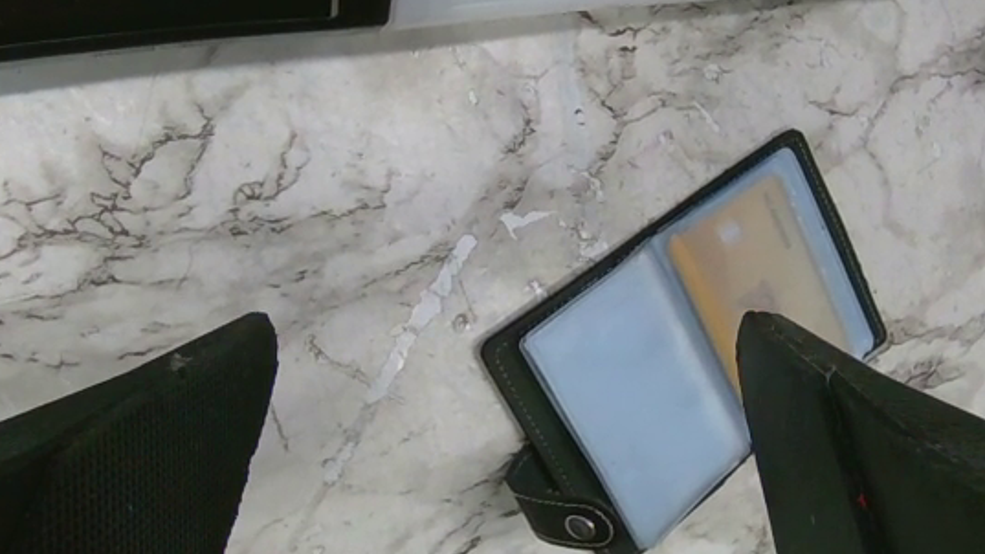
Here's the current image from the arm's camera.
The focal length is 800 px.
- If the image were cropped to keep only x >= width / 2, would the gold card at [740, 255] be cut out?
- no
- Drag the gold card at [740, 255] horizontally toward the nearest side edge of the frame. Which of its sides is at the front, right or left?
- right
